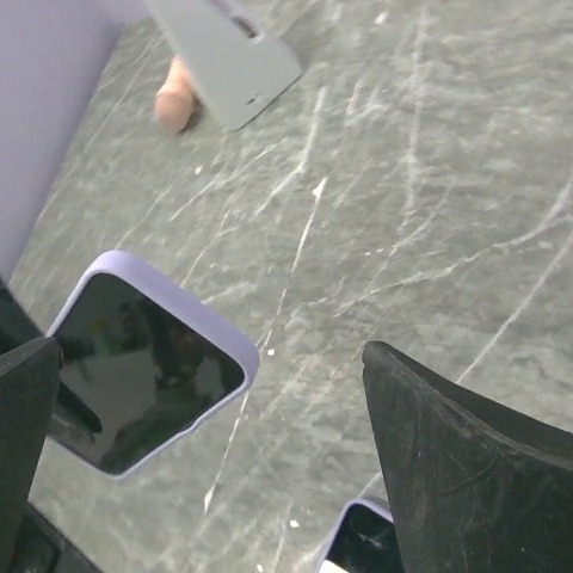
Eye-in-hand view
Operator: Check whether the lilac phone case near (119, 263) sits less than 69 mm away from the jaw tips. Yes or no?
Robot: Yes.
